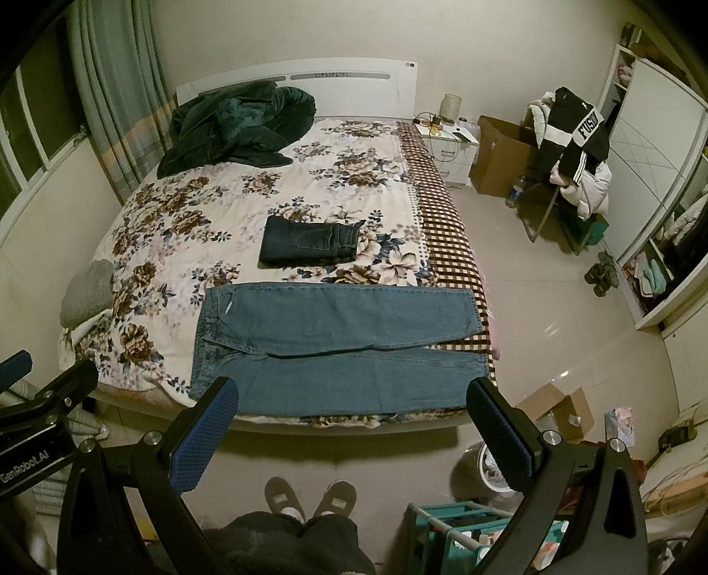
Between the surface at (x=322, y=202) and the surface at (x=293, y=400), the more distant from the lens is the surface at (x=322, y=202).
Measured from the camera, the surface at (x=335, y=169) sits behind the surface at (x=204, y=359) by 60 centimetres.
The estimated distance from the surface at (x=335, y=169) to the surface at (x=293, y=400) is 127 centimetres.
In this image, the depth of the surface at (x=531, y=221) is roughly 216 centimetres.
